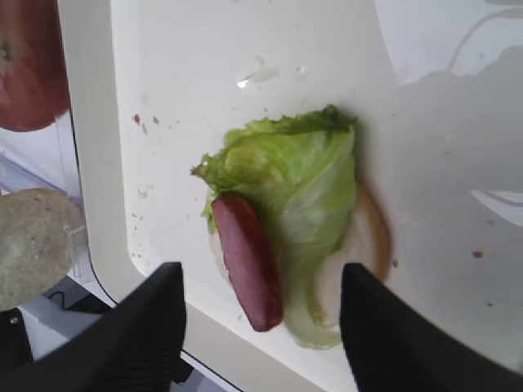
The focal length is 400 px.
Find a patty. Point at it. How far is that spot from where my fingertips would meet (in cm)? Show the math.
Where the fingertips would meet: at (263, 293), depth ≈ 11.9 cm
Patty: at (248, 256), depth ≈ 15.6 cm
Ahead = object depth - fingertip depth = 15.6 - 11.9 = 3.7 cm
Right of the fingertips ≈ -0.6 cm
Down from the fingertips ≈ -0.4 cm
Distance = sqrt(ahead^2 + right^2 + down^2) = sqrt(3.7^2 + (-0.6)^2 + (-0.4)^2) = 3.8 cm
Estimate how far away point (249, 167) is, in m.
0.168
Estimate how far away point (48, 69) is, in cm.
21.2
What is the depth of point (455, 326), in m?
0.168
